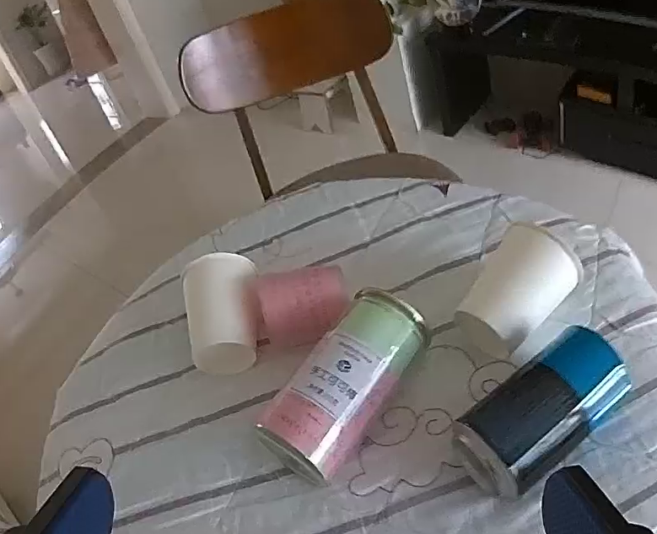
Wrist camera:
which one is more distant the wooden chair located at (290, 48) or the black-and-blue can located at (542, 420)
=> the wooden chair
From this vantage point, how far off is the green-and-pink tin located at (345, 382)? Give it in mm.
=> 330 millimeters
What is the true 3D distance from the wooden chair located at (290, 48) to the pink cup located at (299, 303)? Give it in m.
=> 0.766 meters
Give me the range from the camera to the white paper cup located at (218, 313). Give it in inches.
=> 16.3 inches
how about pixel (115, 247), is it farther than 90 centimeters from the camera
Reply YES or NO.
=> YES
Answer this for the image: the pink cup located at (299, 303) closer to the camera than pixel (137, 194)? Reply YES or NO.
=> YES
